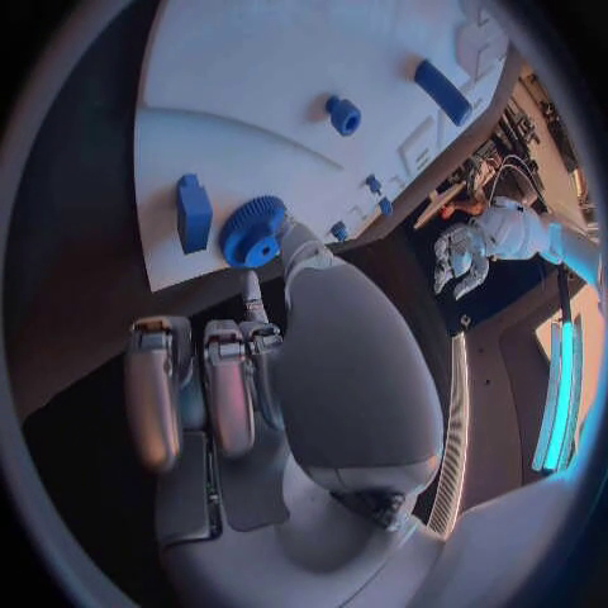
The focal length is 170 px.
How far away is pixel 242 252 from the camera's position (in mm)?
118

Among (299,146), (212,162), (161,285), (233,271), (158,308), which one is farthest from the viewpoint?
(233,271)

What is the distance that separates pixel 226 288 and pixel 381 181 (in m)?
0.24

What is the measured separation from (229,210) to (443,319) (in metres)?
2.69

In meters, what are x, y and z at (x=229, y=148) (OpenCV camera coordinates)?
(-0.034, -0.061, 0.067)

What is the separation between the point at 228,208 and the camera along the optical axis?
99mm

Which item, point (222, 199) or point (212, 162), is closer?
point (212, 162)

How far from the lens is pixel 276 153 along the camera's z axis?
0.278 ft

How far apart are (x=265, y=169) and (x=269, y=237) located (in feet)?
0.13

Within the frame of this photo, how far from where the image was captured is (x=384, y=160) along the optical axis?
5.98 inches

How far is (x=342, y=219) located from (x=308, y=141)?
0.561 ft

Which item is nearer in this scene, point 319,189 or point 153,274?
point 153,274

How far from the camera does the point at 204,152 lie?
0.198ft

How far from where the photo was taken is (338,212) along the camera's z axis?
0.674 ft

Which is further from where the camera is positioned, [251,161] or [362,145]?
[362,145]

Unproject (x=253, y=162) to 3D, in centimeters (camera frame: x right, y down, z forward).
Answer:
(-2.6, -6.4, 8.2)

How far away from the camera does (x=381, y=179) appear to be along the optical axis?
7.49 inches

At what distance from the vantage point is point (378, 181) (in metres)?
0.17

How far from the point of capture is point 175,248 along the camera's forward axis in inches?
3.76

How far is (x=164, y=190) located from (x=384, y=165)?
8.36 inches

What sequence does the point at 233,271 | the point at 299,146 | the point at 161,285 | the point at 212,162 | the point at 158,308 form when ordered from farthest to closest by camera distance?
the point at 233,271 > the point at 158,308 > the point at 161,285 > the point at 299,146 > the point at 212,162

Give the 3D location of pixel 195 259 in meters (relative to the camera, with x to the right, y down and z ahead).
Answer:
(-0.082, -0.028, 0.118)

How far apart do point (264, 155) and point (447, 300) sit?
8.792 ft
